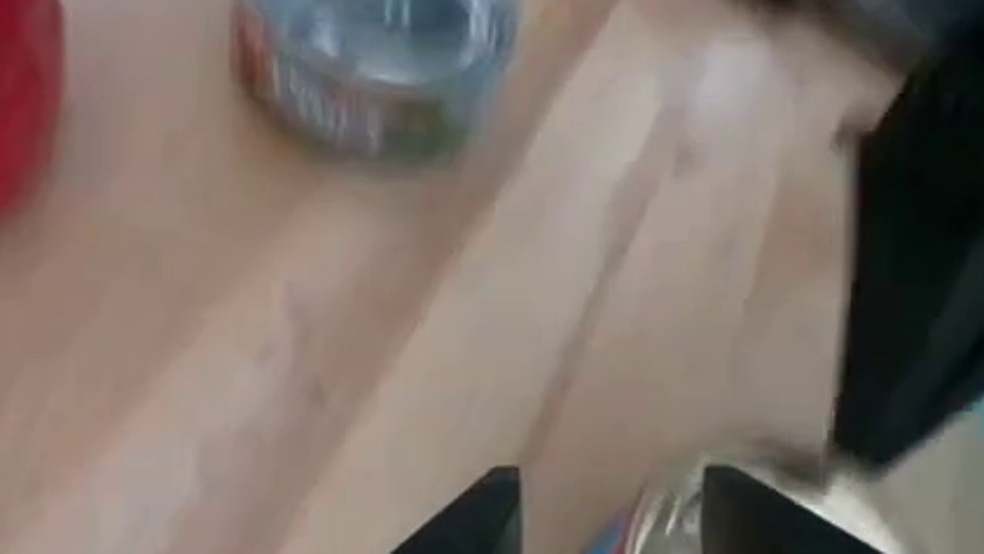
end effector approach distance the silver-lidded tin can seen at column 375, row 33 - 11.8 cm.
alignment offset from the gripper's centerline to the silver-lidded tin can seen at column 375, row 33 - 5.3 cm to the left; 6.9 cm up.
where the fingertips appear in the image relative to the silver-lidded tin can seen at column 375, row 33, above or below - Below.
